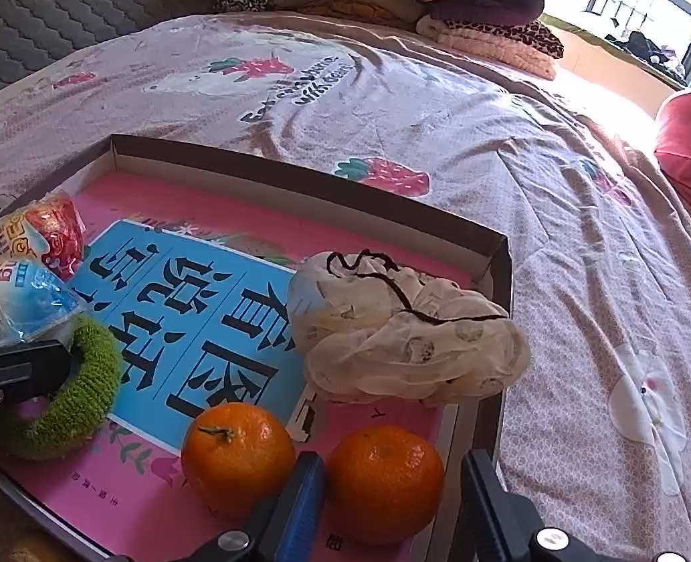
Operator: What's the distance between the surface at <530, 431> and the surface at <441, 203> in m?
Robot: 0.179
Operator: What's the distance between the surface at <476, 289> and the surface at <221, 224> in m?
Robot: 0.156
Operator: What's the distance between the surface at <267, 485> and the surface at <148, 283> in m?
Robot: 0.134
